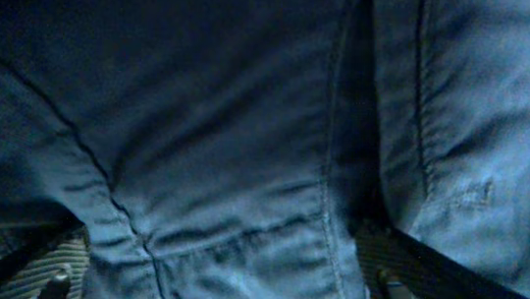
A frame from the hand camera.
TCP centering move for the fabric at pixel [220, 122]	0.000 metres right; 0.034 metres up
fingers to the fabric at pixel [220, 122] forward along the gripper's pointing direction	0.007 metres
